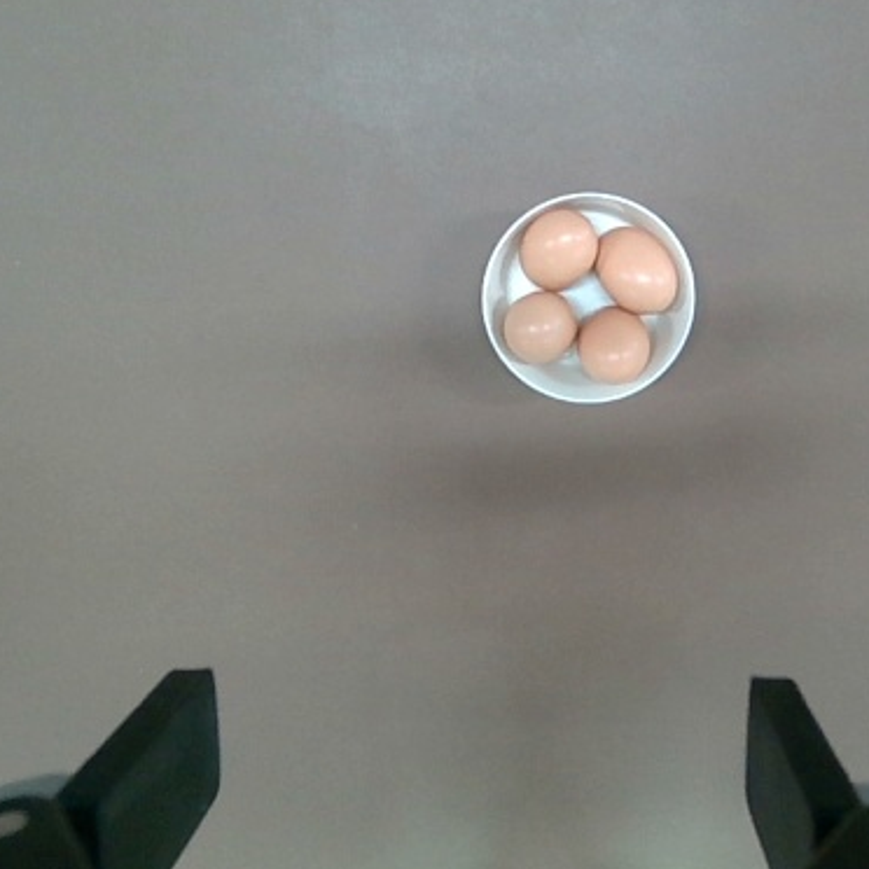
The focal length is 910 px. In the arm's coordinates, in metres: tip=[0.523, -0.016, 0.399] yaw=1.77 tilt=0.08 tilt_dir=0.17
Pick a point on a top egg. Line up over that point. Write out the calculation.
Top egg: pixel (634, 267)
Going straight down, the gripper lands at: (525, 348)
Error right in the image ≈ 0.061 m
Error up in the image ≈ 0.043 m
Image right, in the arm's axes = (cos(yaw), sin(yaw)) = (cos(1.77), sin(1.77)) = (-0.198, 0.980)
Image up, in the arm's axes = (-sin(yaw), cos(yaw)) = (-0.980, -0.198)
Move = error right · image right + error up · image up = 0.061 · (-0.198, 0.980) + 0.043 · (-0.980, -0.198) = (-0.054, 0.051) m
Target = tip + move = (0.523, -0.016) + (-0.054, 0.051) = (0.469, 0.035) m
Distance to move = √((-0.054)² + 0.051²) = 0.074 m
Lined up to begin with (within 0.02 m)? 0.074 ≥ 0.02, so no
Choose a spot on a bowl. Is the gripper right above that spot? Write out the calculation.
Bowl: pixel (557, 379)
Going straight down, the gripper lands at: (525, 348)
Error right in the image ≈ 0.017 m
Error up in the image ≈ -0.021 m
Image right, in the arm's axes = (cos(yaw), sin(yaw)) = (cos(1.77), sin(1.77)) = (-0.198, 0.980)
Image up, in the arm's axes = (-sin(yaw), cos(yaw)) = (-0.980, -0.198)
Move = error right · image right + error up · image up = 0.017 · (-0.198, 0.980) + (-0.021) · (-0.980, -0.198) = (0.017, 0.021) m
Target = tip + move = (0.523, -0.016) + (0.017, 0.021) = (0.540, 0.005) m
Distance to move = √(0.017² + 0.021²) = 0.027 m
Lined up (within 0.02 m)? 0.027 ≥ 0.02, so no
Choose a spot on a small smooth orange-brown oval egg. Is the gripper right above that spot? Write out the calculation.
Small smooth orange-brown oval egg: pixel (557, 251)
Going straight down, the gripper lands at: (525, 348)
Error right in the image ≈ 0.018 m
Error up in the image ≈ 0.054 m
Image right, in the arm's axes = (cos(yaw), sin(yaw)) = (cos(1.77), sin(1.77)) = (-0.198, 0.980)
Image up, in the arm's axes = (-sin(yaw), cos(yaw)) = (-0.980, -0.198)
Move = error right · image right + error up · image up = 0.018 · (-0.198, 0.980) + 0.054 · (-0.980, -0.198) = (-0.056, 0.007) m
Target = tip + move = (0.523, -0.016) + (-0.056, 0.007) = (0.467, -0.009) m
Distance to move = √((-0.056)² + 0.007²) = 0.056 m
Lined up (within 0.02 m)? 0.056 ≥ 0.02, so no
